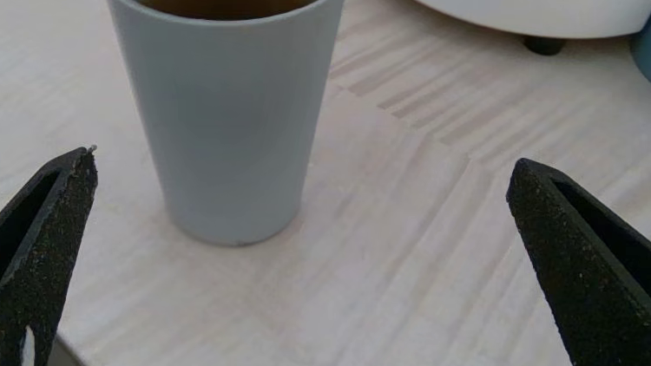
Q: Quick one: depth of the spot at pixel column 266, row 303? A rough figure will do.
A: approximately 0.22 meters
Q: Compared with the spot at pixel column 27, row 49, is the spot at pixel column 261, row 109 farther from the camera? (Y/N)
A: N
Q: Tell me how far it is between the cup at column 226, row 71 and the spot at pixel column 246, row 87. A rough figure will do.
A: approximately 0.01 meters
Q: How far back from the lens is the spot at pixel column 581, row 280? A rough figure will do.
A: approximately 0.11 meters
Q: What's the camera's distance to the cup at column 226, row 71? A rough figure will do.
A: approximately 0.17 meters
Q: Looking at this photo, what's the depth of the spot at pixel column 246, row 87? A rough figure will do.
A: approximately 0.18 meters
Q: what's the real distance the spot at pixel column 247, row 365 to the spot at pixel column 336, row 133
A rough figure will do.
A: approximately 0.13 meters
